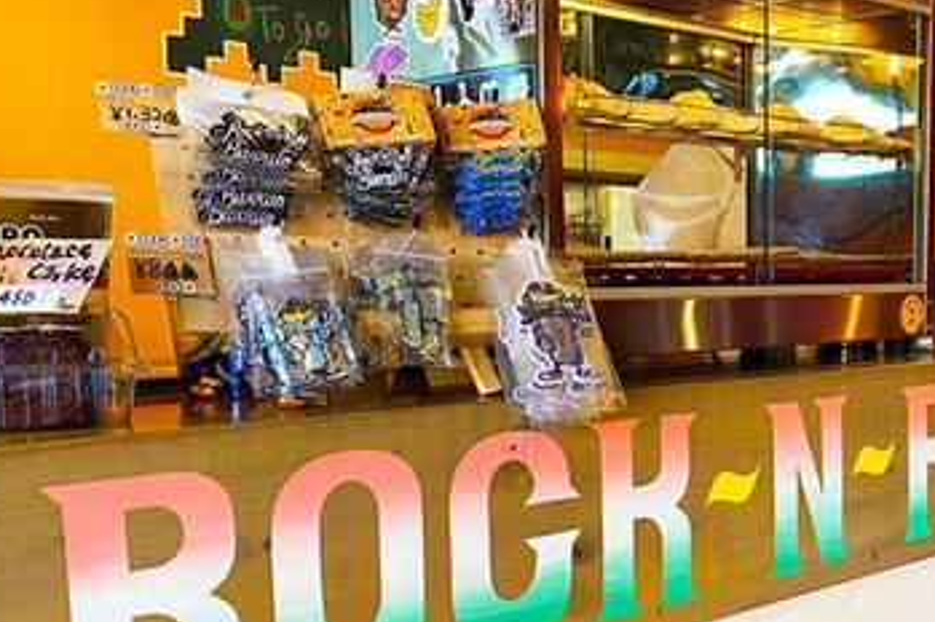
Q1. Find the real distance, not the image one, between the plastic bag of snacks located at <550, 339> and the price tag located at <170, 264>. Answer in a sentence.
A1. It's about 0.41 m.

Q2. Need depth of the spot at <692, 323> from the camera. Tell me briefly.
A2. About 2.11 m.

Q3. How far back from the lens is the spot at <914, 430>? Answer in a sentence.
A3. The depth is 2.18 m.

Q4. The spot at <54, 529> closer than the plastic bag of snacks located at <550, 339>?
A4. yes

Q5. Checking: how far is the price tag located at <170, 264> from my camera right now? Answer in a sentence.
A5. I'd say 1.75 m.

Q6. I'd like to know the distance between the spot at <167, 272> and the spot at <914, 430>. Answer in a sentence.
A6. The distance is about 0.96 m.

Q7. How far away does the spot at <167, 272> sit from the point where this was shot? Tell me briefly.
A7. Approximately 1.75 m.

